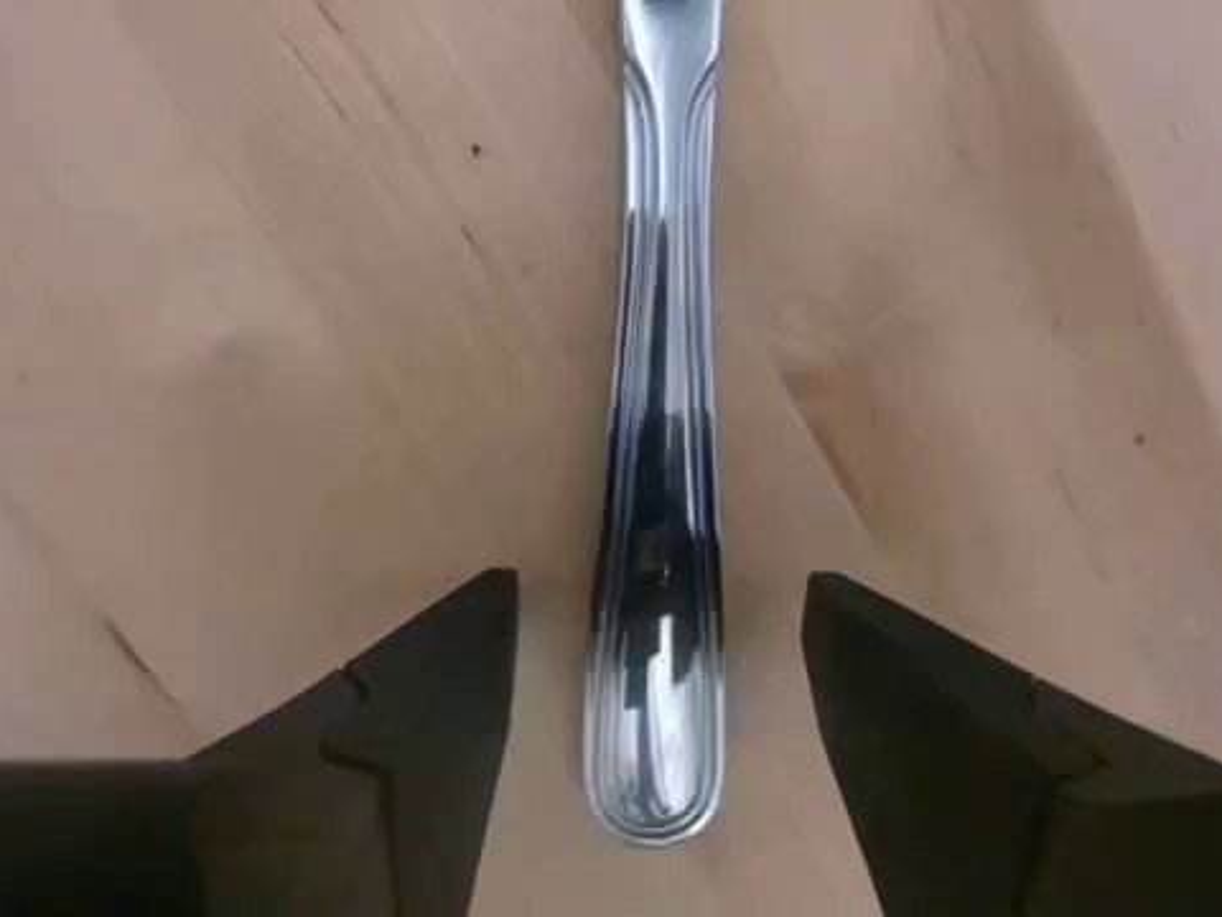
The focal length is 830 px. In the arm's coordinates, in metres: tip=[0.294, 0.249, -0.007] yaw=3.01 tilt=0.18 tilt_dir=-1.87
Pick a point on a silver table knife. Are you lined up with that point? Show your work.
Silver table knife: at (658, 602)
Where the gripper would land: (676, 603)
Offset right in the image ≈ -0.002 m
Offset up in the image ≈ 0.001 m
Image right, in the arm's axes = (cos(yaw), sin(yaw)) = (cos(3.01), sin(3.01)) = (-0.991, 0.131)
Image up, in the arm's axes = (-sin(yaw), cos(yaw)) = (-0.131, -0.991)
Move = offset right × image right + offset up × image up = -0.002 × (-0.991, 0.131) + 0.001 × (-0.131, -0.991) = (0.002, -0.001) m
Target = tip + move = (0.294, 0.249) + (0.002, -0.001) = (0.296, 0.248) m
Length of the move = √(0.002² + (-0.001)²) = 0.002 m
Lined up (within 0.02 m)? 0.002 < 0.02, so yes
